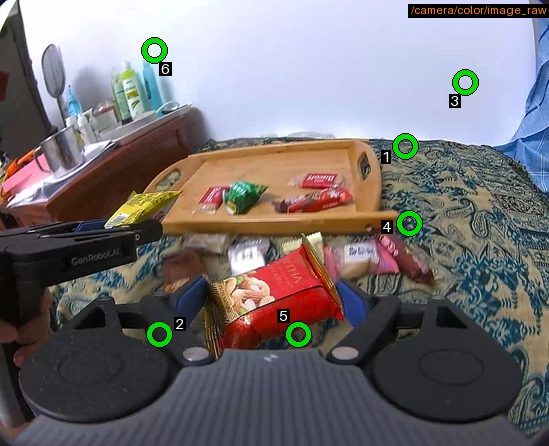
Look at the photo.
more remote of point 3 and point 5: Point 3
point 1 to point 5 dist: 17.7 inches
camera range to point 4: 10.6 inches
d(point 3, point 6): 35.2 inches
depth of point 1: 18.5 inches
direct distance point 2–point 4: 11.2 inches
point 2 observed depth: 2.5 inches
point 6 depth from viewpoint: 24.5 inches
